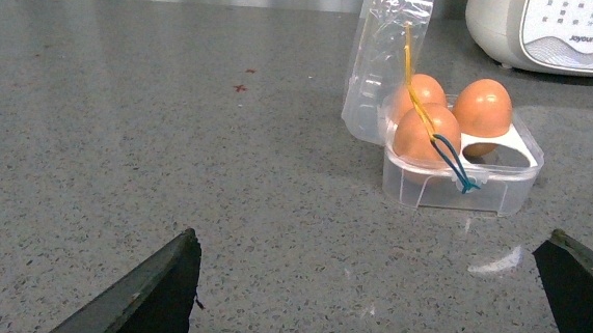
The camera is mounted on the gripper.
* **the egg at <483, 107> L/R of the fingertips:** right
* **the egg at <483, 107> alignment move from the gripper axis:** right by 9.6 centimeters, down by 4.3 centimeters
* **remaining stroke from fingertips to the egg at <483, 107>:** 18.7 centimeters
